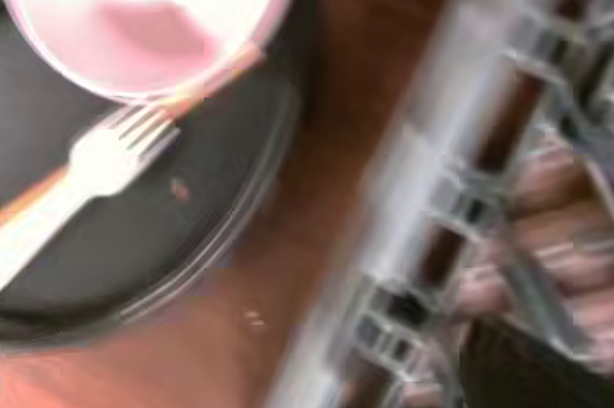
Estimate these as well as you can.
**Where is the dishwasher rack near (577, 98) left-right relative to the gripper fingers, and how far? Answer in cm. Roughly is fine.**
From here, 13 centimeters right.

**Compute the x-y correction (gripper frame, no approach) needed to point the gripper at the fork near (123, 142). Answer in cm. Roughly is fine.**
The gripper should go 5 centimeters left and 4 centimeters down.

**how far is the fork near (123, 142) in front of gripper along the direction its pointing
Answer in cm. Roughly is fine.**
About 17 centimeters.

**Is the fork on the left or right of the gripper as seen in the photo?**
For the fork, it's left.

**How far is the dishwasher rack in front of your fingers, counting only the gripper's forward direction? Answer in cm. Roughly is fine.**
Approximately 12 centimeters.

